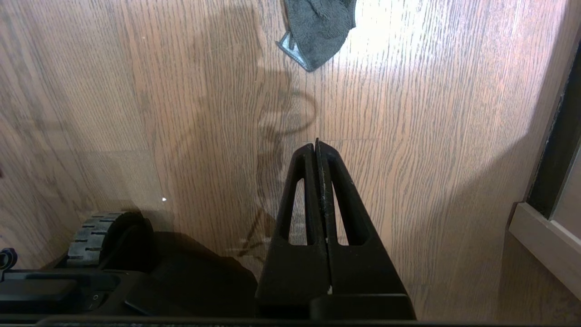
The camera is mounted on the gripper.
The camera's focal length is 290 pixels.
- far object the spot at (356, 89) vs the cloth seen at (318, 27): spot at (356, 89)
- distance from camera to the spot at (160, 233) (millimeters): 548
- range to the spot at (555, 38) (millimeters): 401
